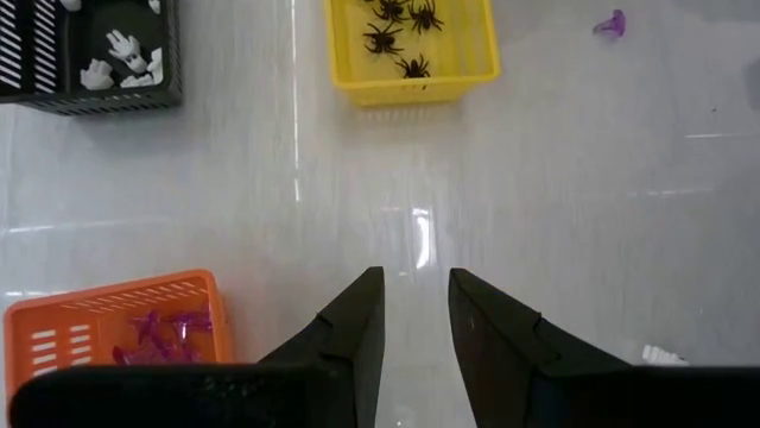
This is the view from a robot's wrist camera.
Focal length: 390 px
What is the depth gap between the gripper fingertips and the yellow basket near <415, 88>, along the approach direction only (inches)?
approximately 7.2 inches

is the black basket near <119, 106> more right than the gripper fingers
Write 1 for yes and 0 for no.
0

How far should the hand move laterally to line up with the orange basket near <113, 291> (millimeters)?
left 165 millimeters

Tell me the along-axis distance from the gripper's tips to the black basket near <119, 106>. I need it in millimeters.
approximately 189 millimeters

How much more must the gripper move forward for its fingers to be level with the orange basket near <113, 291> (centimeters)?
approximately 9.3 centimeters

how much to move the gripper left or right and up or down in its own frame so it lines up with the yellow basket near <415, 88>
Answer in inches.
right 0.4 inches, up 1.9 inches

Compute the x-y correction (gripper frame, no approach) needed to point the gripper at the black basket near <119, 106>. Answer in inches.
left 7.9 inches, up 1.5 inches

